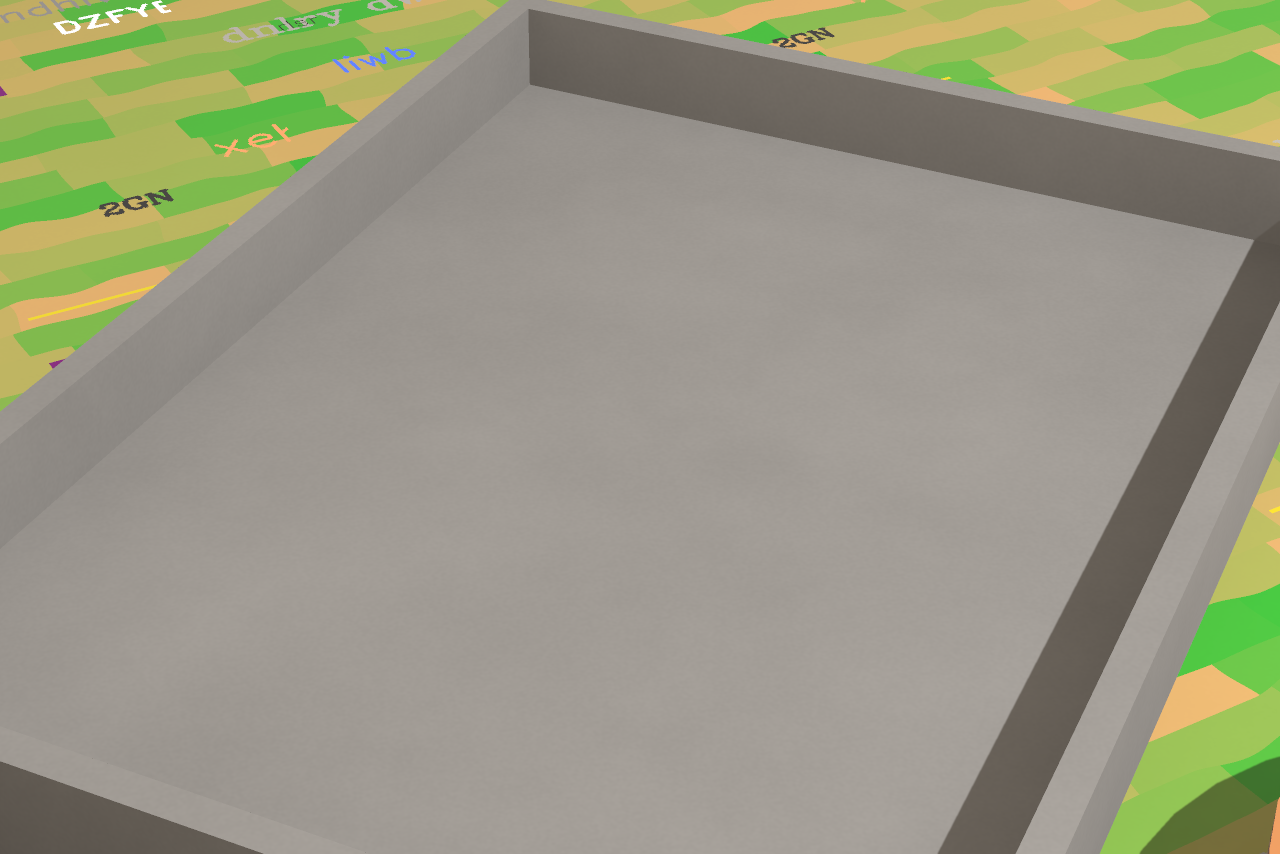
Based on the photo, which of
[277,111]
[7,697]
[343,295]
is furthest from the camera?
[277,111]

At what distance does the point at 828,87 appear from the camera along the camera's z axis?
50.3cm

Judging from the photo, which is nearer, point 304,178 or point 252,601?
point 252,601

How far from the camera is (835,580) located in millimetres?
387

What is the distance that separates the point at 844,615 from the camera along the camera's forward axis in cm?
38.0

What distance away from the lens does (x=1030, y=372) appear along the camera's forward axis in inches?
17.27

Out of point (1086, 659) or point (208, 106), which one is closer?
point (1086, 659)

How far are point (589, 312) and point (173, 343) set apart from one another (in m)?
0.078

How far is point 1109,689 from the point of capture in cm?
33.8

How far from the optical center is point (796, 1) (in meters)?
0.579

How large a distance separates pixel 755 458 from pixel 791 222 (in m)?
0.083

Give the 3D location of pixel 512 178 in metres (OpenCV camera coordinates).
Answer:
(-0.026, -0.051, 0.498)

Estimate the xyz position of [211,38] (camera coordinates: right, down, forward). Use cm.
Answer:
(-9.8, -8.9, 56.0)

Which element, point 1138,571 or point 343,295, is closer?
point 1138,571

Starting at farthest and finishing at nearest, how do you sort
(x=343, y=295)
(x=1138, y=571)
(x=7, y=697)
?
(x=343, y=295), (x=1138, y=571), (x=7, y=697)

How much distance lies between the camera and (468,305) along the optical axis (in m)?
0.457

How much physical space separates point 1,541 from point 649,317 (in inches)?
4.99

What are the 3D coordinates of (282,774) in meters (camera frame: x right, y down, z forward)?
(-0.051, 0.050, 0.349)

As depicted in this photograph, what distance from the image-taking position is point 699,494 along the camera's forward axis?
40.7 cm

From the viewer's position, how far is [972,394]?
0.433 m

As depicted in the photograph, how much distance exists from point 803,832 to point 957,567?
67 millimetres

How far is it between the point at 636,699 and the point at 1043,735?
2.36 inches

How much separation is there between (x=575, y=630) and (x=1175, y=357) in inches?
5.26
